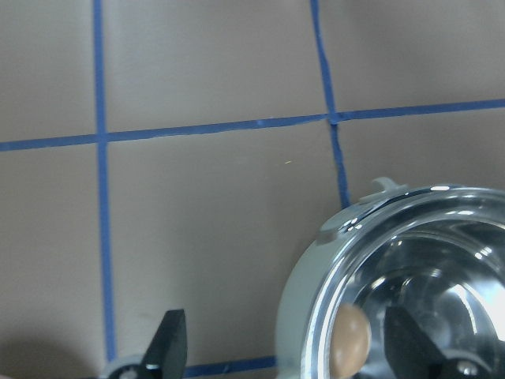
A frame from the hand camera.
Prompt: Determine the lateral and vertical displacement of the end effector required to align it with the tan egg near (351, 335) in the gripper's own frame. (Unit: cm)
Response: right by 6.6 centimetres, then down by 7.3 centimetres

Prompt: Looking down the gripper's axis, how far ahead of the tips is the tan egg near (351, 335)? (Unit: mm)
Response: 128 millimetres

